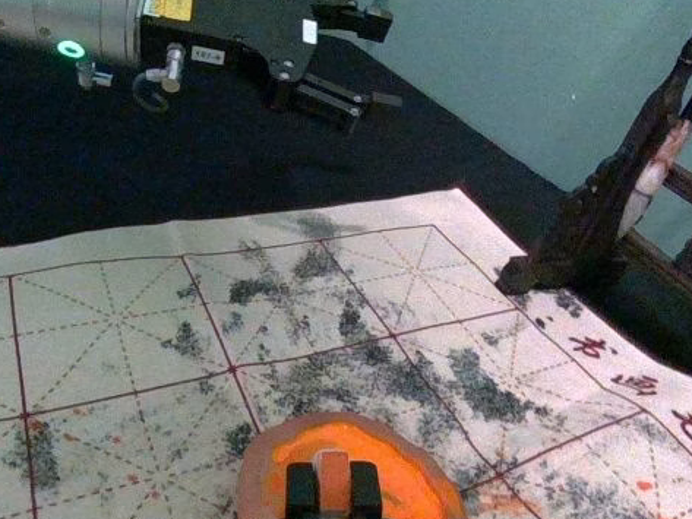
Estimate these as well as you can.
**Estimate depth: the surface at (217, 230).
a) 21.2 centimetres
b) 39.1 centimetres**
b) 39.1 centimetres

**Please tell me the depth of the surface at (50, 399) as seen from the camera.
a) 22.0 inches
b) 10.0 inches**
b) 10.0 inches

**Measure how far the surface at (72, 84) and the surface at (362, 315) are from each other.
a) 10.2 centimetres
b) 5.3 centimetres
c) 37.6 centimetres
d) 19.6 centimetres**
c) 37.6 centimetres

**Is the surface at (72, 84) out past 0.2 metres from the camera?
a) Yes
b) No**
a) Yes

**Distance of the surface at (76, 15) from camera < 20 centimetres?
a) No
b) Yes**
a) No

